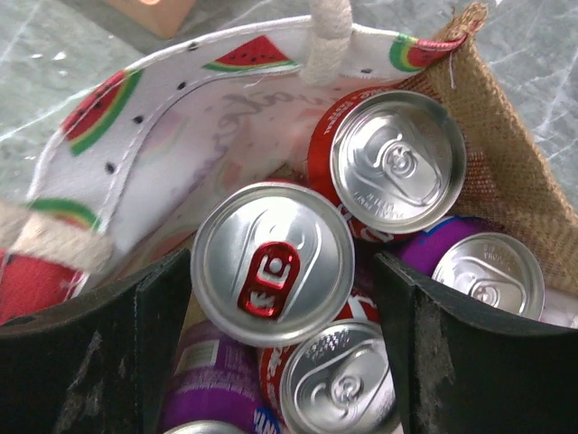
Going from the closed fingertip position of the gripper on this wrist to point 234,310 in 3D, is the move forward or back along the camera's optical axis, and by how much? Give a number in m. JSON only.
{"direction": "back", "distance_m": 0.040}

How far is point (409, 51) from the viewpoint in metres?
0.107

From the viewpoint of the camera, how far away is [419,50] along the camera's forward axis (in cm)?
10.6

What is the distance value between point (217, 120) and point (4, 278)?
3.70 inches

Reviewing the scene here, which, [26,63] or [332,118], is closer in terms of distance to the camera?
[332,118]

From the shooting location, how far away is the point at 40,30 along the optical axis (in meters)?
0.216

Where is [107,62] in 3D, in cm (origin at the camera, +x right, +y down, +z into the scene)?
(-11.9, -9.6, 22.3)

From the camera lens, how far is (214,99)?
0.443 feet

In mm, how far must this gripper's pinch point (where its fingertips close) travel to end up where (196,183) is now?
54

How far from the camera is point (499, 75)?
266mm

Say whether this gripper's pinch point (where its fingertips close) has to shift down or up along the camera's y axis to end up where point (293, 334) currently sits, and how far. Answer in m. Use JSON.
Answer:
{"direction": "down", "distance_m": 0.021}

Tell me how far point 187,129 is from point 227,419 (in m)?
0.112

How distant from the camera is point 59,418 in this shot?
6.6cm

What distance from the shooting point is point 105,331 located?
0.252 ft

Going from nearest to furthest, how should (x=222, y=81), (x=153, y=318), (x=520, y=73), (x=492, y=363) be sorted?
(x=492, y=363)
(x=153, y=318)
(x=222, y=81)
(x=520, y=73)

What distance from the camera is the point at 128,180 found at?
122 mm

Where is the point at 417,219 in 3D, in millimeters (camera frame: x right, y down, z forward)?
(47, 2, 136)

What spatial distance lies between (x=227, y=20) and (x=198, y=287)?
0.196 metres

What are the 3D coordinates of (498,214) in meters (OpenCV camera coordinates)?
(0.085, 0.000, 0.148)

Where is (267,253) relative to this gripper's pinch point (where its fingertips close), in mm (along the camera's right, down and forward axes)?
(-6, -5, -40)

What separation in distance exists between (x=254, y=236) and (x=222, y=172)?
102 mm

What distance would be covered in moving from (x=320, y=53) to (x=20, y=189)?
213 mm

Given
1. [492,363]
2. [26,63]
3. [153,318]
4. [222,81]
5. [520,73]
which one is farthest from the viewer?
[520,73]

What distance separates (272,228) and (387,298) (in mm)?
48

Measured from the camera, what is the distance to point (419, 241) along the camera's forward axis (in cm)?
14.8

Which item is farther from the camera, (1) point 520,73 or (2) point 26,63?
(1) point 520,73
